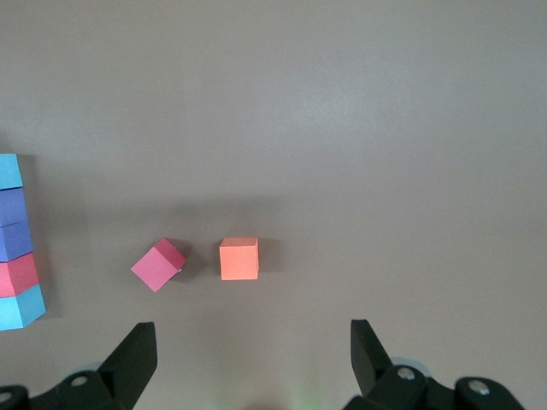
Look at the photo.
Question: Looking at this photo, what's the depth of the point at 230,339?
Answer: Approx. 0.652 m

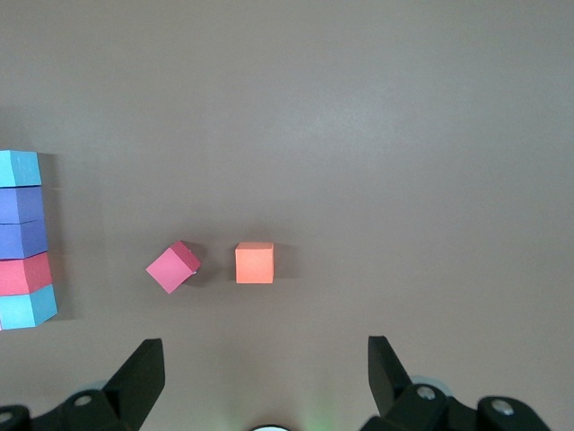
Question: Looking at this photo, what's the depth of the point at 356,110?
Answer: Approx. 0.608 m

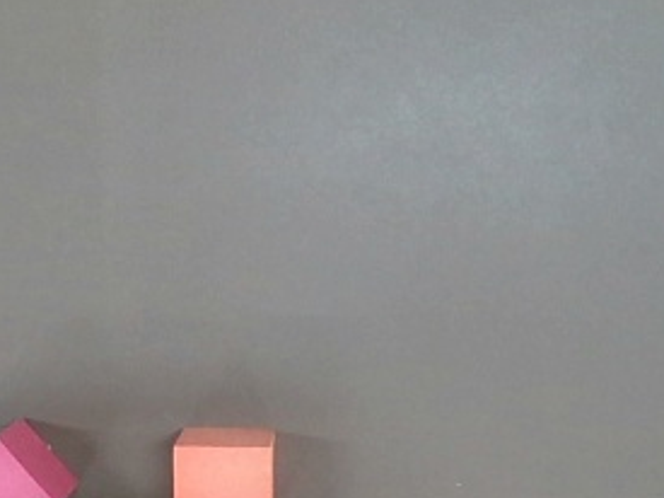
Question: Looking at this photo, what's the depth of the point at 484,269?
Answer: Approx. 0.632 m

